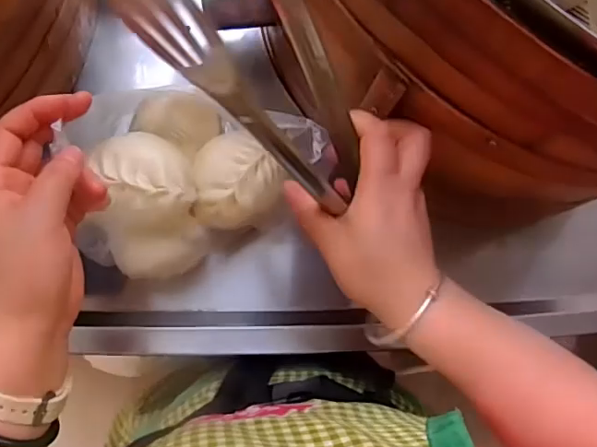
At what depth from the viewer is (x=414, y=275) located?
0.339 m

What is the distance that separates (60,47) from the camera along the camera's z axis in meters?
0.415

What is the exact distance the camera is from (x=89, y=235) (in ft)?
1.268

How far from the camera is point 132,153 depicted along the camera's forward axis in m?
0.384

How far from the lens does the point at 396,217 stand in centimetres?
33.4
